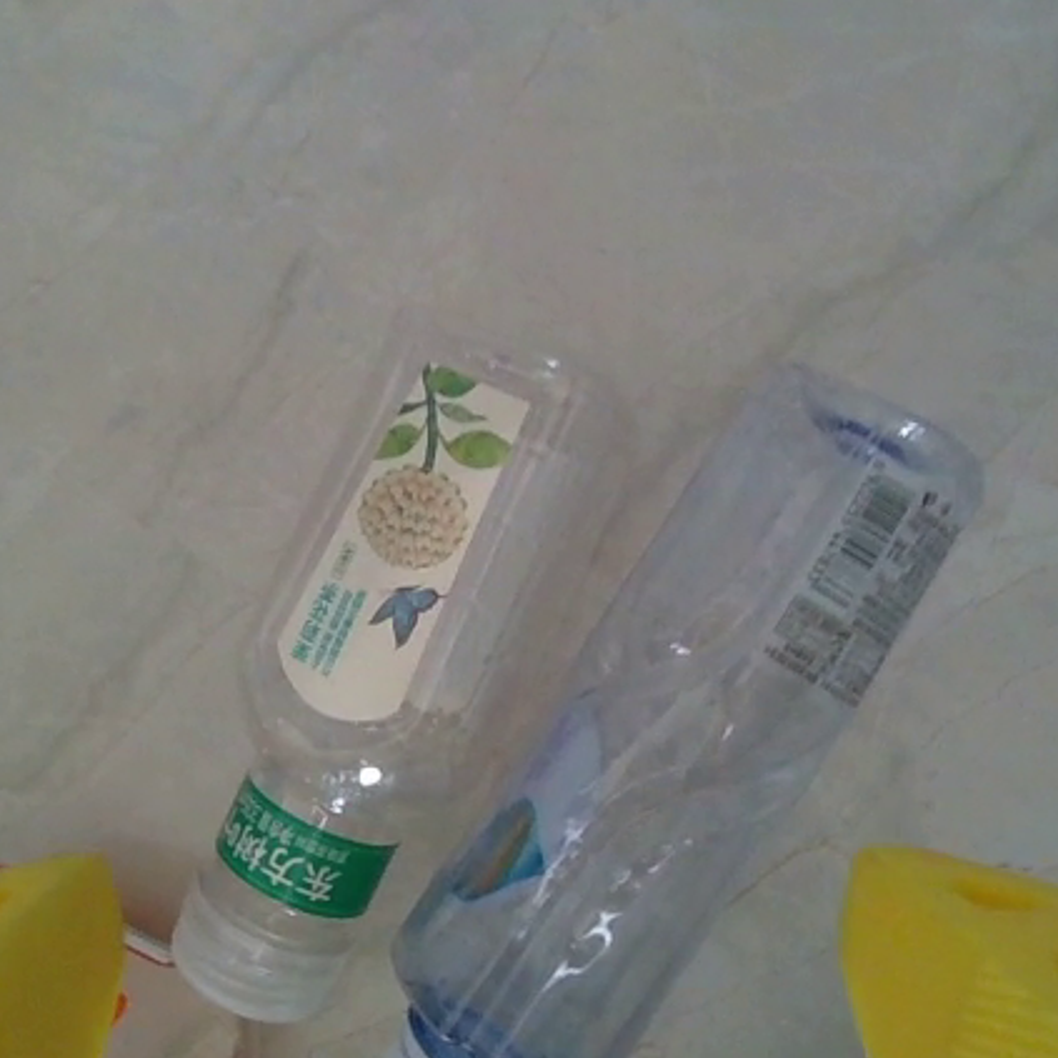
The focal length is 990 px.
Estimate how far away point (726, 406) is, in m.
0.249
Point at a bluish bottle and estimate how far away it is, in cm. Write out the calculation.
Position in the image: (724, 729)
Edge pixels: (561, 710), (763, 840)
Size in the image = √((763 - 561)² + (840 - 710)²) = 240 px
Actual size ≈ 5.2 cm
Distance from the camera = focal length × actual size / size in the image = 990 × 5.2 / 240 = 21.4 cm
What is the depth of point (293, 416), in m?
0.287
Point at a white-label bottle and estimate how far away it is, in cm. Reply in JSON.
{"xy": [398, 641], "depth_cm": 20.5}
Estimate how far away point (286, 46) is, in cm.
30.9
